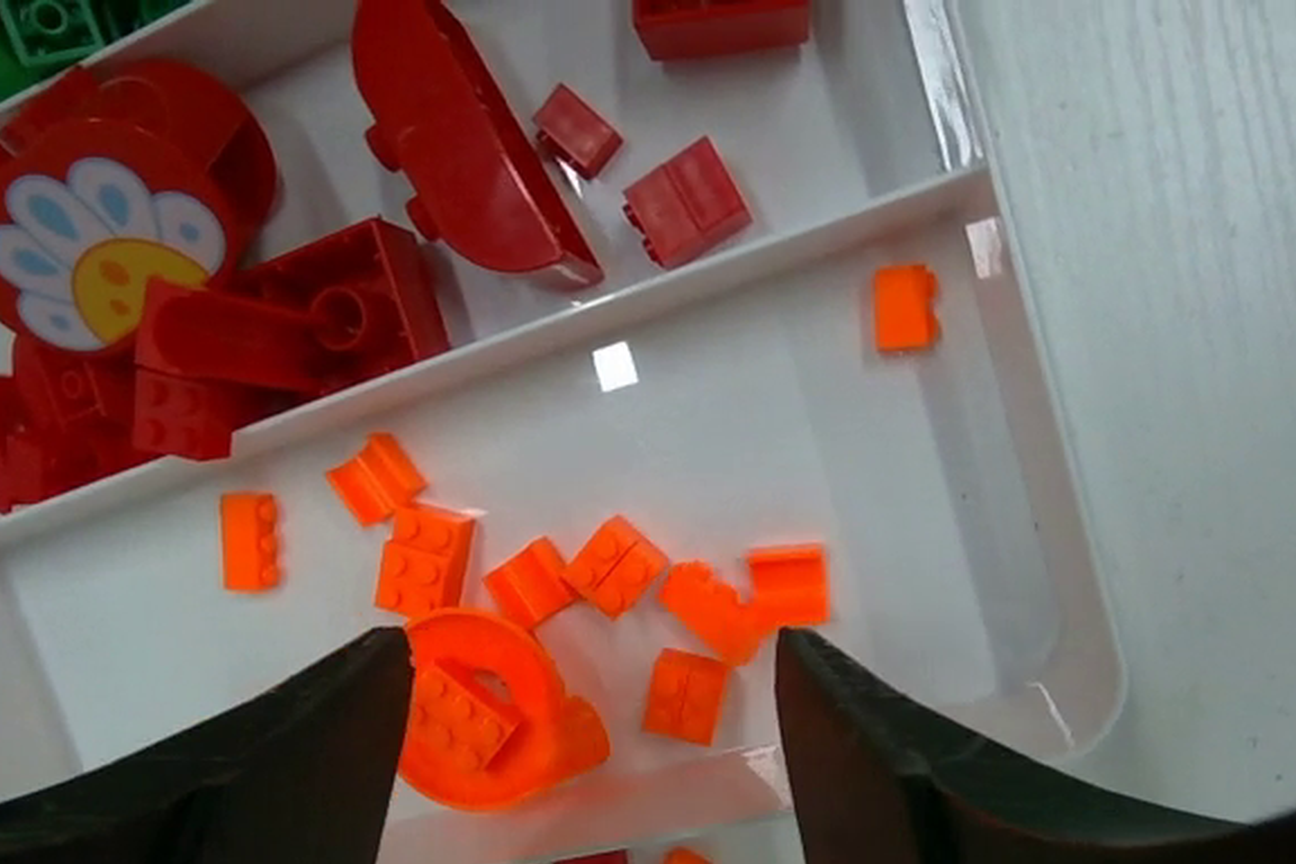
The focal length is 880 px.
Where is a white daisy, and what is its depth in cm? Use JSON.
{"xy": [86, 241], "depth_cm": 17.3}
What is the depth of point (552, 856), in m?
0.178
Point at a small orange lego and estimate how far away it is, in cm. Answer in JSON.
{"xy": [246, 511], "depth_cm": 21.4}
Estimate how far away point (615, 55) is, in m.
0.181
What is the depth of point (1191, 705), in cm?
18.1
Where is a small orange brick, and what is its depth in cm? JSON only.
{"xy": [682, 707], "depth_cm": 19.2}
